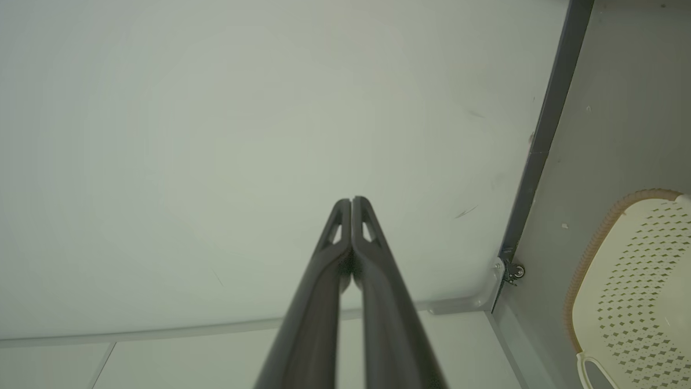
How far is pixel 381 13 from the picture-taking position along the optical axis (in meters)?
0.465

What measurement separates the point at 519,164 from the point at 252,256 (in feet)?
2.276

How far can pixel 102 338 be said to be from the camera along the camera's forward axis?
86.1cm

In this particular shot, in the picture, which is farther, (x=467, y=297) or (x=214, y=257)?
(x=467, y=297)

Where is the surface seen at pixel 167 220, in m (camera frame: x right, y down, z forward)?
(-0.420, 0.061, 0.658)

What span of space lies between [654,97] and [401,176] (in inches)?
16.82

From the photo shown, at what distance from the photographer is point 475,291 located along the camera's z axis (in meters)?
0.927

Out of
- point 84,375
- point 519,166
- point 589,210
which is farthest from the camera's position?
point 84,375

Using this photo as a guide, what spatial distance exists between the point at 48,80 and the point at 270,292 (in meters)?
0.688

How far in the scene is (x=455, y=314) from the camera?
88.5 cm

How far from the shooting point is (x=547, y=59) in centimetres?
53.6

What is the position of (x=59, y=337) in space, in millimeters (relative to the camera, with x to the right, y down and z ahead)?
(-943, 471, 869)

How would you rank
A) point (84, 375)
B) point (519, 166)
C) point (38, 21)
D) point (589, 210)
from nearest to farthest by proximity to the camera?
point (38, 21) < point (589, 210) < point (519, 166) < point (84, 375)

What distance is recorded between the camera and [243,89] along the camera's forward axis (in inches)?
20.15

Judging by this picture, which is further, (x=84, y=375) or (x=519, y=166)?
(x=84, y=375)

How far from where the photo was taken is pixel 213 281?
2.599ft

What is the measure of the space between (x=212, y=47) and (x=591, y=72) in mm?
675

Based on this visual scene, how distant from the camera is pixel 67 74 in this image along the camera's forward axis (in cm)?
46.0

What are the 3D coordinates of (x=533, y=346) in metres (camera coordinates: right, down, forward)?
(0.517, 0.419, 0.783)

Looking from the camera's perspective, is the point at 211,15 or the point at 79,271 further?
the point at 79,271

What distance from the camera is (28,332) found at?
84.7 centimetres

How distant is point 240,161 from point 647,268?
69.9 cm

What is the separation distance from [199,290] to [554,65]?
1008 millimetres
